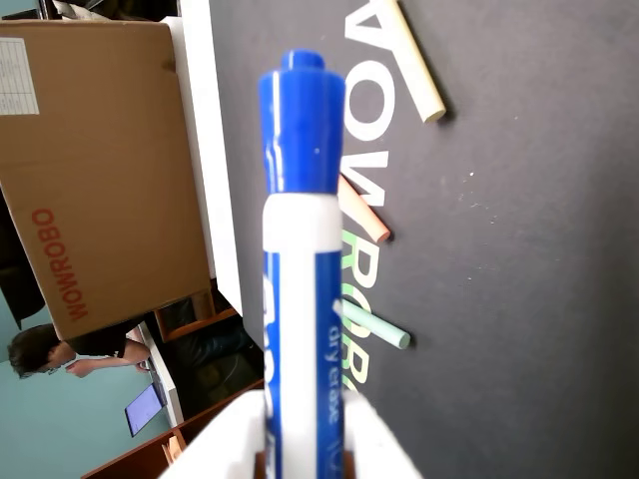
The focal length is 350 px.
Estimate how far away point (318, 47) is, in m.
0.203
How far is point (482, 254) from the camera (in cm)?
15.2
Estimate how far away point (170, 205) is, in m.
0.521
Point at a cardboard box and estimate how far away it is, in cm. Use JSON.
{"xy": [100, 180], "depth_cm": 45.7}
